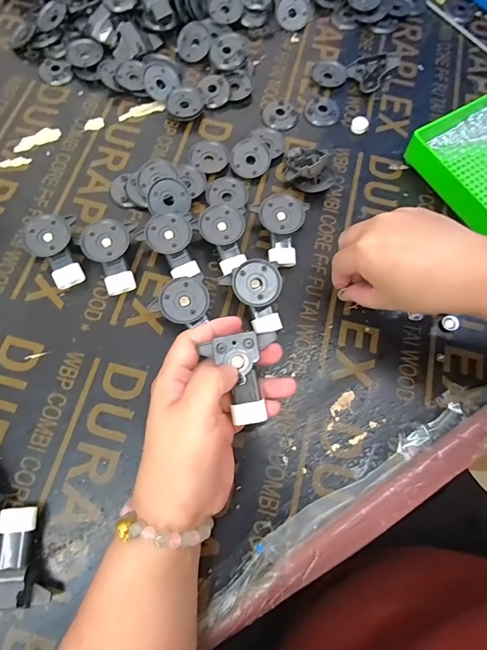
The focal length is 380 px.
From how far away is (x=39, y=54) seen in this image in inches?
18.47

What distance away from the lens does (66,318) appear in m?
0.360

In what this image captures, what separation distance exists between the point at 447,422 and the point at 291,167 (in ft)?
0.951

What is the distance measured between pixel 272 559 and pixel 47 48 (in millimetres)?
601

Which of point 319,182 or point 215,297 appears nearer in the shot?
point 215,297

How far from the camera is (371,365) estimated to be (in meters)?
0.354

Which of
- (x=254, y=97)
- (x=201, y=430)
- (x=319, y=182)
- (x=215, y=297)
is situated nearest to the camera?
(x=201, y=430)

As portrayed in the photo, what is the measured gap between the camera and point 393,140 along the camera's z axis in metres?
0.439

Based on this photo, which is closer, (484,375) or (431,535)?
(484,375)

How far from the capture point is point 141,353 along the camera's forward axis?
0.349m

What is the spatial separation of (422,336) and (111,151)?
0.379 m

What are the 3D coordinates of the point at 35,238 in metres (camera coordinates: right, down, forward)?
(-0.191, -0.080, 0.354)

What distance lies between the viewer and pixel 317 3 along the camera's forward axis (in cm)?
51.1

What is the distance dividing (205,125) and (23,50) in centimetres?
25.3

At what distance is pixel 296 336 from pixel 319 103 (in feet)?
0.942

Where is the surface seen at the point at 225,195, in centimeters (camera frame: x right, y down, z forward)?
(-1.9, -13.7, 40.8)

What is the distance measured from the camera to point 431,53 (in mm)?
489

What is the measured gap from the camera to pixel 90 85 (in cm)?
45.6

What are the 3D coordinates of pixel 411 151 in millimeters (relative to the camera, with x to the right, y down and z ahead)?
(178, -184, 408)

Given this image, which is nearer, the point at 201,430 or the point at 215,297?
the point at 201,430

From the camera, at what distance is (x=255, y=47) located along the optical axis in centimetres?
48.1

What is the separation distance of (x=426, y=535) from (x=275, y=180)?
1.446ft

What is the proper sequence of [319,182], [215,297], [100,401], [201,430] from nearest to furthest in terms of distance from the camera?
1. [201,430]
2. [100,401]
3. [215,297]
4. [319,182]
